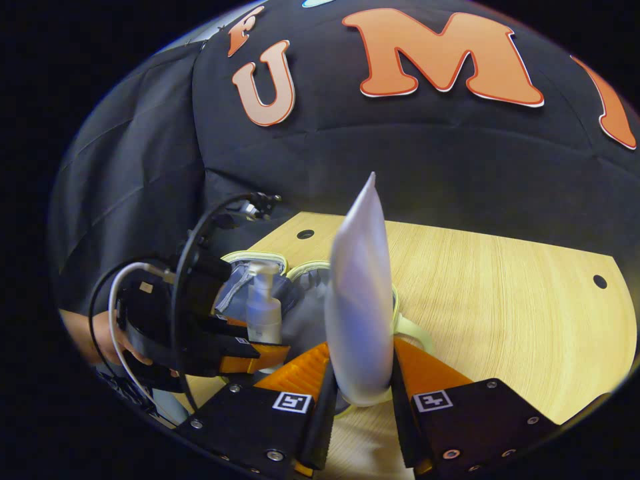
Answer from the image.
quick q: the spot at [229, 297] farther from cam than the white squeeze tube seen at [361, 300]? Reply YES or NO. YES
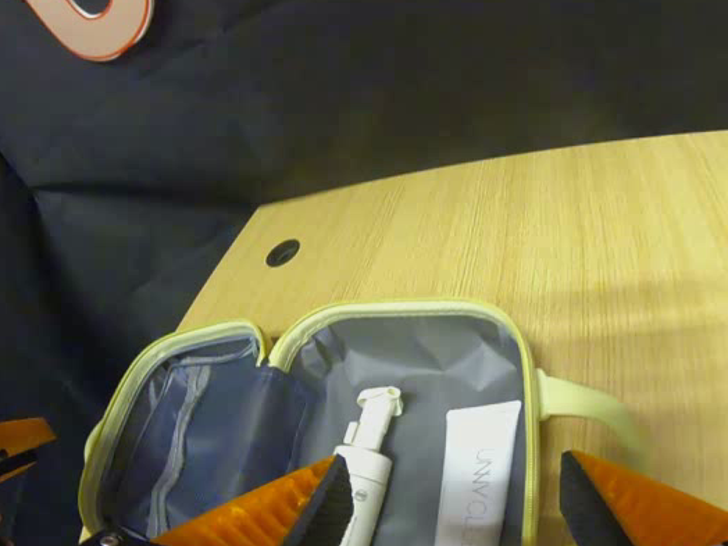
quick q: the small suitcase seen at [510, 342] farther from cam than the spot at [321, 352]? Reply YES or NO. NO
